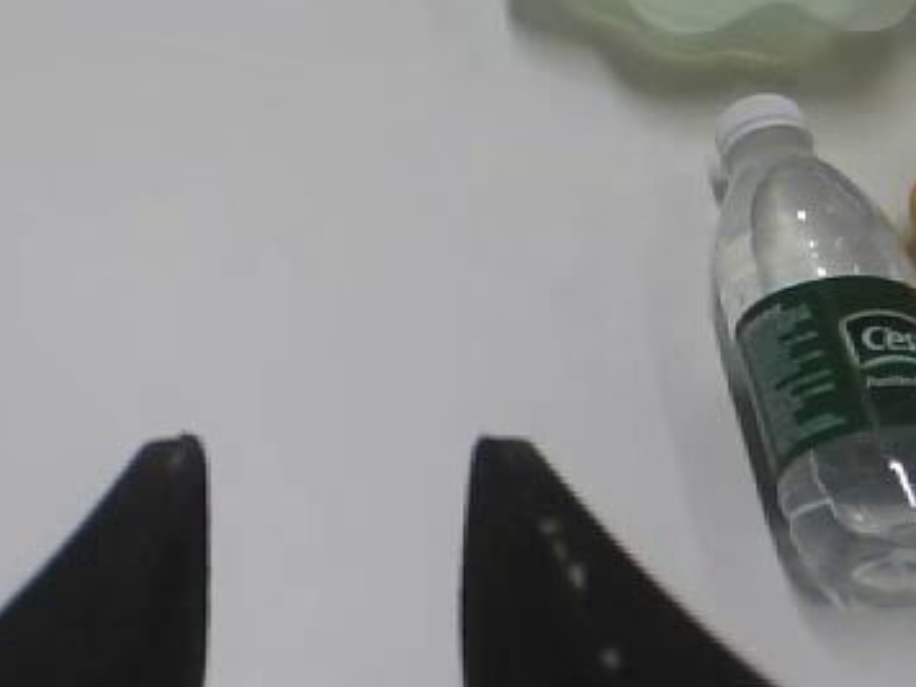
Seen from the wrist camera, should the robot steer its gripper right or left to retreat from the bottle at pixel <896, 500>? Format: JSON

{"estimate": "left"}

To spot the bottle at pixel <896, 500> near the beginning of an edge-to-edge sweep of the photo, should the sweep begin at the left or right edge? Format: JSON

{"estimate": "right"}

